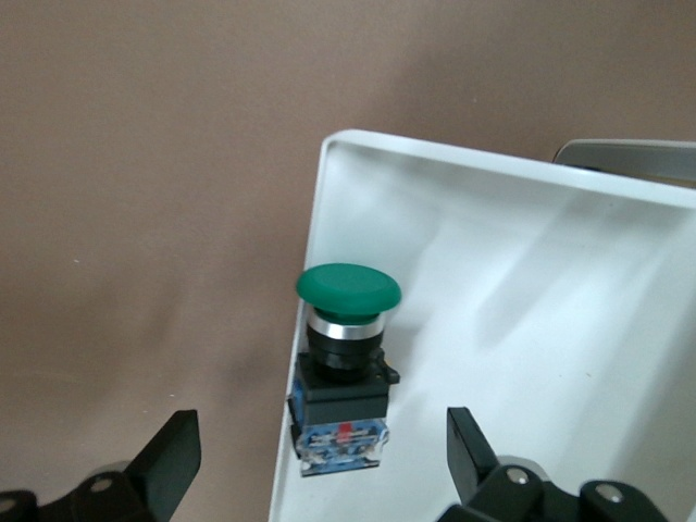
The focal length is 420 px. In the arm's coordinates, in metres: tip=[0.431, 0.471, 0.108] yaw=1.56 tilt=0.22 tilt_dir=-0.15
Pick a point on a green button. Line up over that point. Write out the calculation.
Green button: at (345, 365)
Going straight down, the gripper lands at: (328, 373)
Error right in the image ~ 0.008 m
Error up in the image ~ 0.004 m
Image right, in the arm's axes = (cos(yaw), sin(yaw)) = (cos(1.56), sin(1.56)) = (0.011, 1.000)
Image up, in the arm's axes = (-sin(yaw), cos(yaw)) = (-1.000, 0.011)
Move = error right * image right + error up * image up = 0.008 * (0.011, 1.000) + 0.004 * (-1.000, 0.011) = (-0.004, 0.008) m
Target = tip + move = (0.431, 0.471) + (-0.004, 0.008) = (0.427, 0.479) m
Length of the move = sqrt((-0.004)**2 + 0.008**2) = 0.009 m
Lined up before the move (within 0.02 m)? 0.009 < 0.02, so yes
